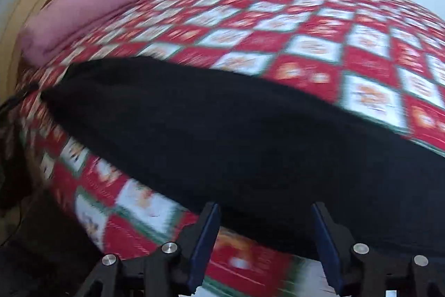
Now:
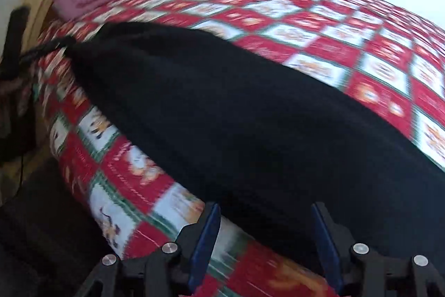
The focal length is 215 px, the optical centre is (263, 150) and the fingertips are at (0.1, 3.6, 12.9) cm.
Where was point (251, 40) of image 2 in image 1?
[187, 52]
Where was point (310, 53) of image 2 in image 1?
[239, 49]
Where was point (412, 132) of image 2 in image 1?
[337, 95]
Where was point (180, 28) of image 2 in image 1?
[127, 58]
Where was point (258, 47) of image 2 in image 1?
[191, 57]
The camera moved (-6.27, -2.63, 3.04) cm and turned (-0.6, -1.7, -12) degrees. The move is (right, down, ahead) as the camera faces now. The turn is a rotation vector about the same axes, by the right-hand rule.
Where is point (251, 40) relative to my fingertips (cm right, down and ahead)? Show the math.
In image 1: (187, 52)
Lens distortion: too large to triangulate
Estimated depth ≈ 28.5 cm
Right of the camera ≈ -1.6 cm
Down from the camera ≈ -16.1 cm
Offset = (right, down, depth) - fingertips = (-1.6, -16.1, 28.5) - (0.1, 3.6, 12.9) = (-1.7, -19.7, 15.6) cm
Between the fingers? no
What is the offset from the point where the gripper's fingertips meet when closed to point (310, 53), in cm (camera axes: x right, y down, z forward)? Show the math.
In image 1: (239, 49)
Lens distortion: too large to triangulate
Estimated depth ≈ 28.1 cm
Right of the camera ≈ 6.8 cm
Down from the camera ≈ -13.9 cm
Offset = (right, down, depth) - fingertips = (6.8, -13.9, 28.1) - (0.1, 3.6, 12.9) = (6.7, -17.5, 15.2) cm
Between the fingers? no
